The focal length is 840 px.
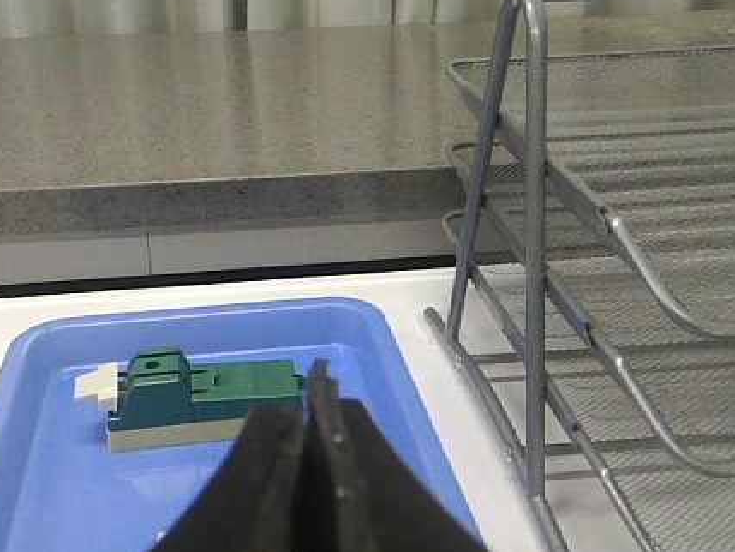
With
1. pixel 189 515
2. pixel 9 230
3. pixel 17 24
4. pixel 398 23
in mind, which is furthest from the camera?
pixel 398 23

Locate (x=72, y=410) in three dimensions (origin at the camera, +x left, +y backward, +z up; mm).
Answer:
(193, -541, -88)

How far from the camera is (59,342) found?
1.893 feet

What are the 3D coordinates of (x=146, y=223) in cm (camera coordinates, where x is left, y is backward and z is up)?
(18.0, -67.2, 4.3)

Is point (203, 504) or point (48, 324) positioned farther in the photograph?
point (48, 324)

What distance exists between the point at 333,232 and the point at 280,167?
0.232 feet

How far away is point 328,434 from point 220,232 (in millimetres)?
599

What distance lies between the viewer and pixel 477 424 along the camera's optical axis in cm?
54.6

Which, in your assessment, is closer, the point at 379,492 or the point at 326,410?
the point at 379,492

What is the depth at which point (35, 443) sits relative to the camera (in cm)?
51.1

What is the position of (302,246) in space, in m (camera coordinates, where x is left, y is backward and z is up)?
(0.055, -0.707, 0.025)

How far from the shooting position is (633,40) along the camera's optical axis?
1.070 m

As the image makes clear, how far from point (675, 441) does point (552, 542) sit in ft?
0.380

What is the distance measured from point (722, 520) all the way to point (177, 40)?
87.2cm

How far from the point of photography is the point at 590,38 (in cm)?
108.1

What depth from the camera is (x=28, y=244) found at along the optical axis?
0.665 m

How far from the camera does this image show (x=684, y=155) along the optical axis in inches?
21.31

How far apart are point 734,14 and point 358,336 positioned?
0.843 metres

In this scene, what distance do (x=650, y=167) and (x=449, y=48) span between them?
1.866ft

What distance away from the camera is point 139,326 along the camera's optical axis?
588mm

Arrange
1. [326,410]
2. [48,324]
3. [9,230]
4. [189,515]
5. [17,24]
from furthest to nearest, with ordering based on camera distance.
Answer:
[17,24] → [9,230] → [48,324] → [326,410] → [189,515]

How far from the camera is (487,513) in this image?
0.478 meters

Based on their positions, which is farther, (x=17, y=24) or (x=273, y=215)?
(x=17, y=24)
